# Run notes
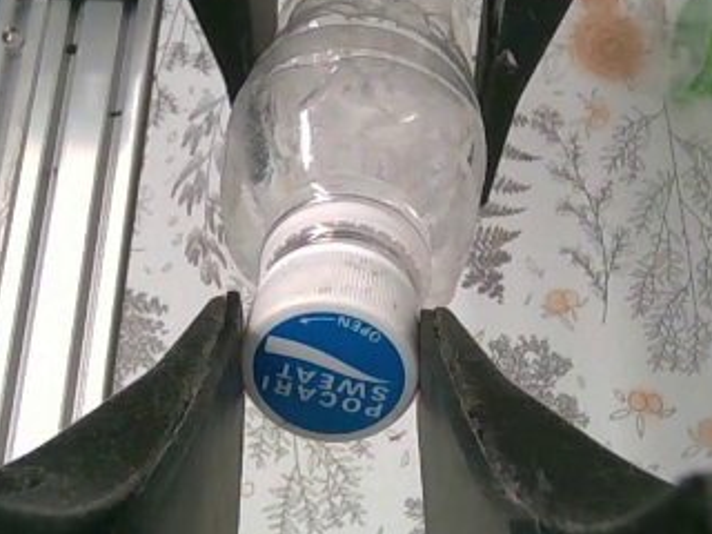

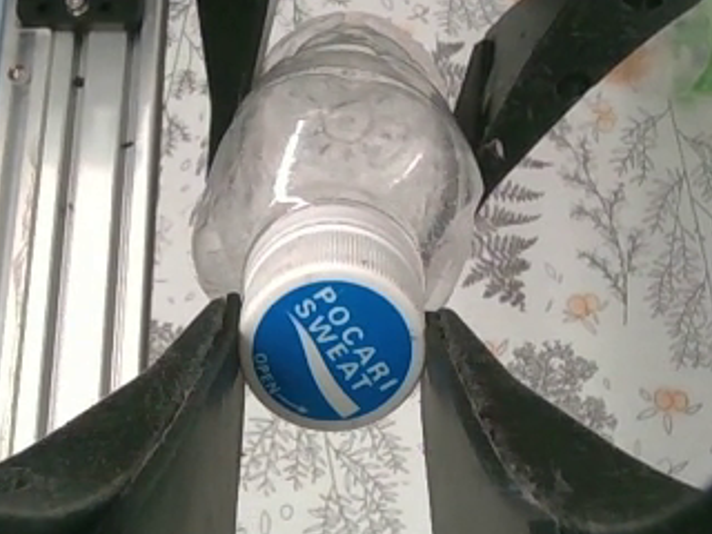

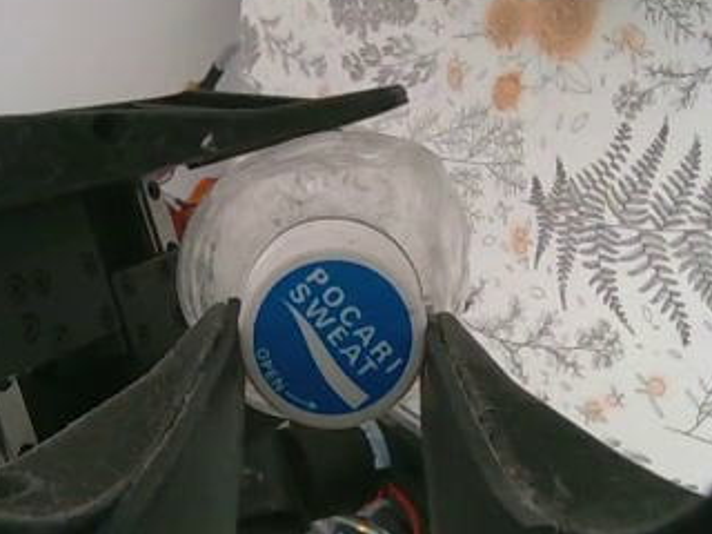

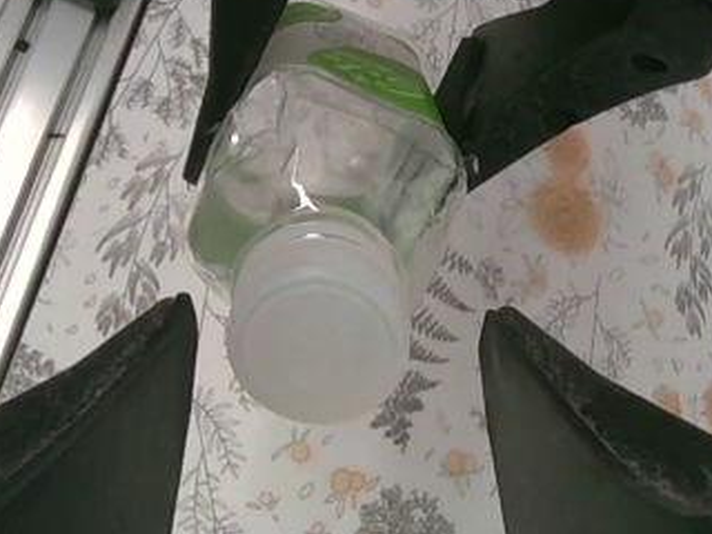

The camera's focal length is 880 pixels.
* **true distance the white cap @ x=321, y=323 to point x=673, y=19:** 8.8 cm
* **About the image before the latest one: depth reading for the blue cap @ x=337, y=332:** 13.3 cm
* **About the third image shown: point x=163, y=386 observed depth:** 10.5 cm
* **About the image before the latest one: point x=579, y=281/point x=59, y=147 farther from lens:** Point x=579, y=281
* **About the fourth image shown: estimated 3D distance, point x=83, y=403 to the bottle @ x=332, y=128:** 10.1 cm
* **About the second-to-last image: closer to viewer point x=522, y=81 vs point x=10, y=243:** Point x=10, y=243
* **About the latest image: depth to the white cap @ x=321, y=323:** 14.9 cm
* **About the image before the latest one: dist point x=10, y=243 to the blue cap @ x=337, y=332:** 11.4 cm
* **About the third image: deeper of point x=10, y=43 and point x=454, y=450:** Point x=10, y=43
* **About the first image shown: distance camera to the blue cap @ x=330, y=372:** 11.2 cm
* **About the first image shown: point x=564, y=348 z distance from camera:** 43.7 cm
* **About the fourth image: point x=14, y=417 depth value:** 9.5 cm
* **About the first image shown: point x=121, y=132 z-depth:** 46.6 cm
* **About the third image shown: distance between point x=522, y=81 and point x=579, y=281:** 11.1 cm
